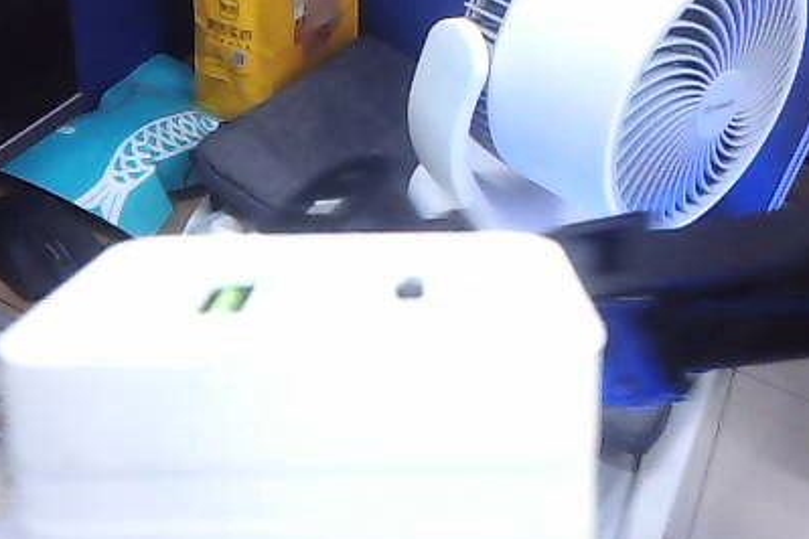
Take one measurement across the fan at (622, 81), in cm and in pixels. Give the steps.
Real size ≈ 23.7 cm
Edge pixels: (435, 27), (772, 124)
Size in the image = √((772 − 435)² + (124 − 27)²) = 351 px
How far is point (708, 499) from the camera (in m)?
1.609
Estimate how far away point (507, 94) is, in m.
0.558
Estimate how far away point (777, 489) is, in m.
1.650
